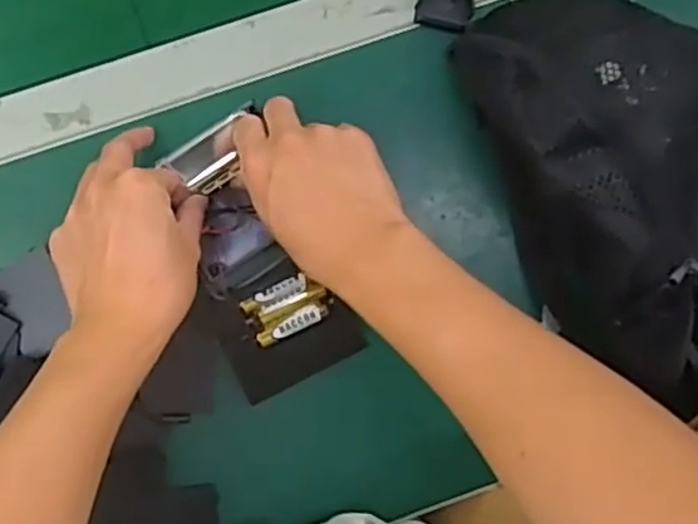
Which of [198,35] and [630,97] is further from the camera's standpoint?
[198,35]

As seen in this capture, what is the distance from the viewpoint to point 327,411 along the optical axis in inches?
20.32

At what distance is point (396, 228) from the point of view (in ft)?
1.367

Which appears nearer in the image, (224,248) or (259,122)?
(259,122)

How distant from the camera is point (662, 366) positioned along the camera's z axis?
0.489 meters

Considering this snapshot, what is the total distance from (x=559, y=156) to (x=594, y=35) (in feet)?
0.265

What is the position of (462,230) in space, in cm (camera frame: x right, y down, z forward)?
(7.3, -2.3, 54.4)

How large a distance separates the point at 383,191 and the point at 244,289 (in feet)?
0.355

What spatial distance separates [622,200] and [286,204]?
193 mm

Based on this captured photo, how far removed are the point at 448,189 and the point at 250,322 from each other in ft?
0.536

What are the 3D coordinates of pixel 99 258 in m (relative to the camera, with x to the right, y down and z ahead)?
(-0.129, -0.003, 0.404)

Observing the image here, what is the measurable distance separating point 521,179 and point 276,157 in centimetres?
18.0

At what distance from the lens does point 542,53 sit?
1.587 feet

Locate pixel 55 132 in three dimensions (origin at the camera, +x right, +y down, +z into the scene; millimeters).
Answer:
(-193, -85, 506)

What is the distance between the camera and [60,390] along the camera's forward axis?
0.361 metres

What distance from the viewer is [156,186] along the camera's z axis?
1.372 ft

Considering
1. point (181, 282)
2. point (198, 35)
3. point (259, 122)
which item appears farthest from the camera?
point (198, 35)

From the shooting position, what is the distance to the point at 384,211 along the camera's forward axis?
1.391ft

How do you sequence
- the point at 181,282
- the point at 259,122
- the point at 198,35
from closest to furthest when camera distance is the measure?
the point at 181,282 → the point at 259,122 → the point at 198,35

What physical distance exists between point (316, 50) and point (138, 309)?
0.234 metres

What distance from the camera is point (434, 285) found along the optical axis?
38.1 cm

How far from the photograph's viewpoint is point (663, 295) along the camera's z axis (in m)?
0.484

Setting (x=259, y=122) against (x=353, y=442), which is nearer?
(x=259, y=122)
